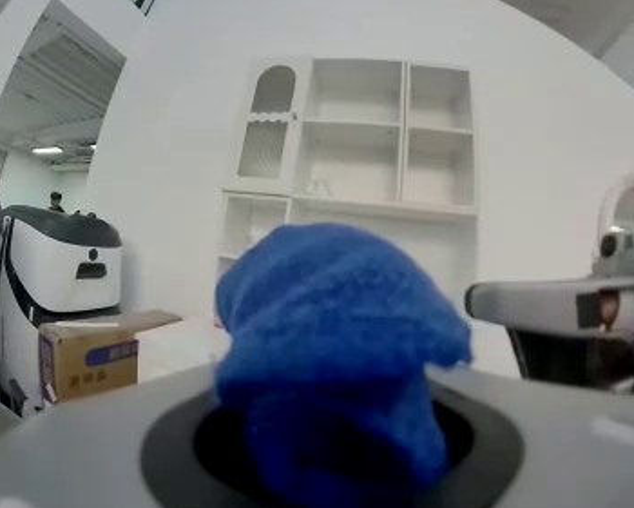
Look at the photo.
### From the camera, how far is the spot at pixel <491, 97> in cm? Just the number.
110.2

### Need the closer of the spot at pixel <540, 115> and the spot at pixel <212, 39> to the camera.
spot at pixel <540, 115>

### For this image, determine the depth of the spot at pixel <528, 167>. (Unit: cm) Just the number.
107.2

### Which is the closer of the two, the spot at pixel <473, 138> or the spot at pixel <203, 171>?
spot at pixel <473, 138>

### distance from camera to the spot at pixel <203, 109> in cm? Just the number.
137.5

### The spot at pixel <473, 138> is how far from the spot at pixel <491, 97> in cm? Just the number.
49.3

